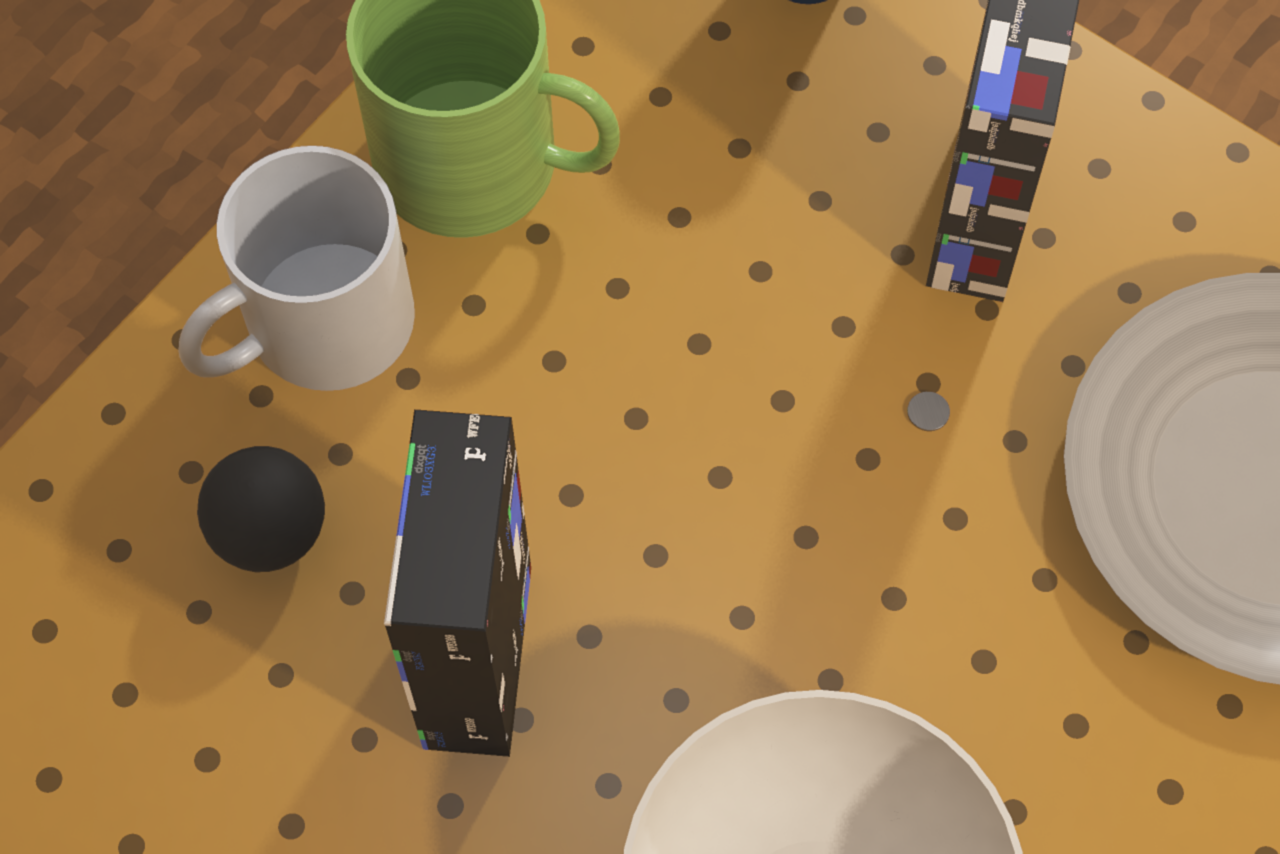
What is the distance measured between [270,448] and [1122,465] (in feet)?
1.275

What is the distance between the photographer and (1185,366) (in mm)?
1112

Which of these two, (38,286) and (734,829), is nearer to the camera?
(734,829)

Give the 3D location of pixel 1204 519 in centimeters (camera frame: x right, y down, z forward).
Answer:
(25.9, 4.2, 108.5)

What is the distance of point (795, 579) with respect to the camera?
1.078m

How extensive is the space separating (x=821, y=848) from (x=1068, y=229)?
0.333 metres

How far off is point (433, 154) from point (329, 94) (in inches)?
38.43

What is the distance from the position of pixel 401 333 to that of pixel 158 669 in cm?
19.2

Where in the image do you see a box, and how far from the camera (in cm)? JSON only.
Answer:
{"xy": [460, 582], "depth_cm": 90.0}

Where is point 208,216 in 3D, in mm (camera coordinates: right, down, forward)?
(-361, -176, 1980)

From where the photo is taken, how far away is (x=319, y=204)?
1.111m

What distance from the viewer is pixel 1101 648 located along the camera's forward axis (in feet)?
3.490

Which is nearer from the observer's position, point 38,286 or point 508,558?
point 508,558

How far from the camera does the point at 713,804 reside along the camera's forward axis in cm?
101.4

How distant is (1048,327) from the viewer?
1.130 metres

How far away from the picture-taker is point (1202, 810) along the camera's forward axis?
3.389 ft

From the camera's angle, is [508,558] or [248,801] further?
[248,801]

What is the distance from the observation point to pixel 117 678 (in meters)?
1.060
